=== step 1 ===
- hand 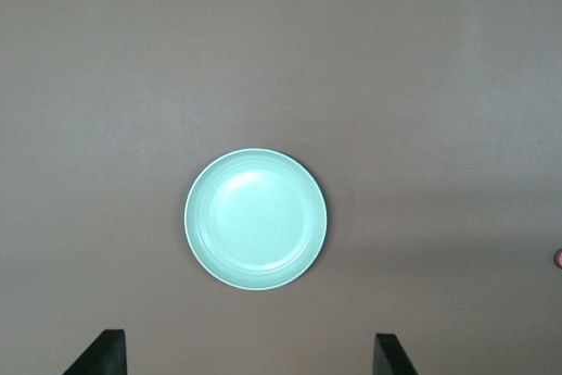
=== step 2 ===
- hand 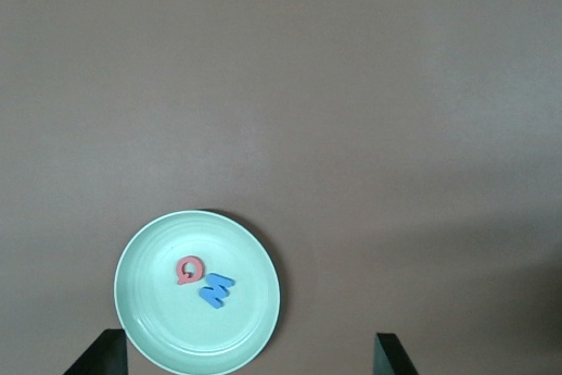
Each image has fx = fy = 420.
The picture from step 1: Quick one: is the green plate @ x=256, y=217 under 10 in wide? Yes.
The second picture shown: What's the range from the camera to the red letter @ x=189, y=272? 20.0 in.
